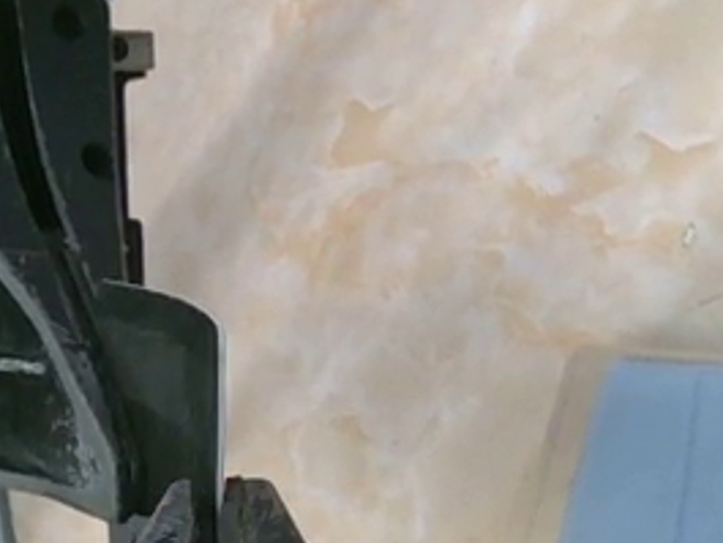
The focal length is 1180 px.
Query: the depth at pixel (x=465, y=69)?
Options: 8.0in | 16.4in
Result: 16.4in
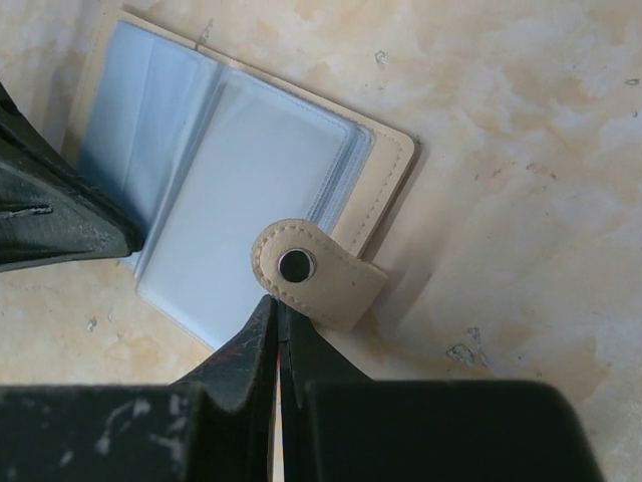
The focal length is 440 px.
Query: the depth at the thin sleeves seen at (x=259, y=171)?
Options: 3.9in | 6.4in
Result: 6.4in
